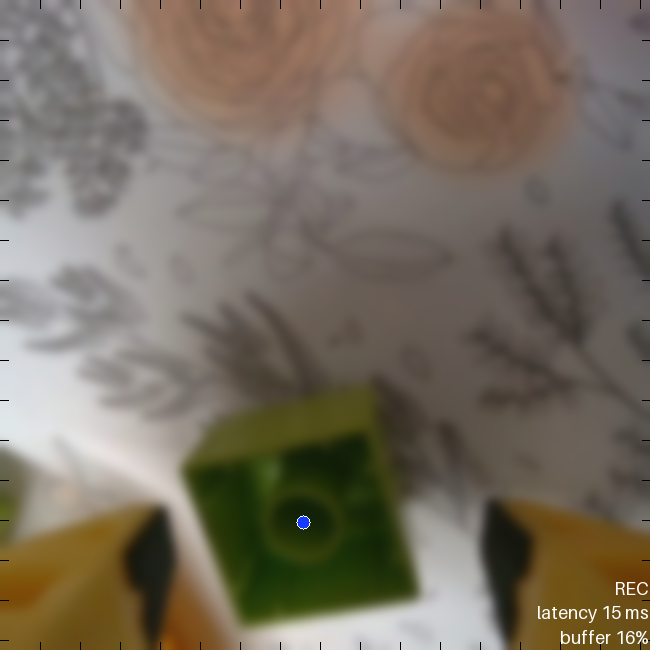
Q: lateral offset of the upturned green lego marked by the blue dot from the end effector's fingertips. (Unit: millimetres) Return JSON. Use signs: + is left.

{"left_mm": 4}

